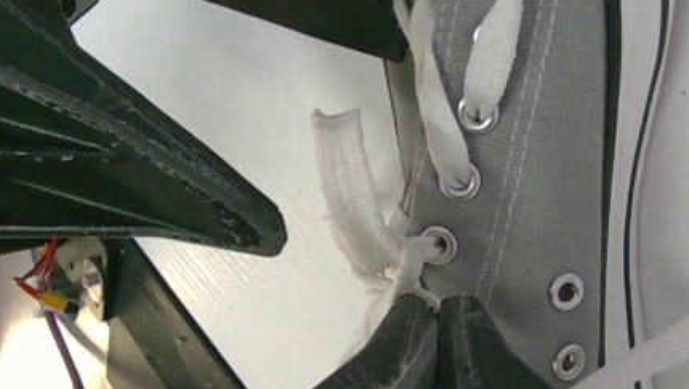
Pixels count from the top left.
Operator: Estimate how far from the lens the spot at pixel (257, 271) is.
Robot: ~0.343 m.
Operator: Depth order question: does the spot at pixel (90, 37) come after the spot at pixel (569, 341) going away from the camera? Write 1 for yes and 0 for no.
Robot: 1
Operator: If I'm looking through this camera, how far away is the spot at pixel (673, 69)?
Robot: ~0.166 m.
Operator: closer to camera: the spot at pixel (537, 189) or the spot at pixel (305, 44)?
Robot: The spot at pixel (537, 189).
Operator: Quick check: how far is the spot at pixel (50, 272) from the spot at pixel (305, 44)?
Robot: ~0.353 m.
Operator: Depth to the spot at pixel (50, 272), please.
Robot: ~0.548 m.
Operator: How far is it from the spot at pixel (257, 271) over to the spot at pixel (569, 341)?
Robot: ~0.205 m.
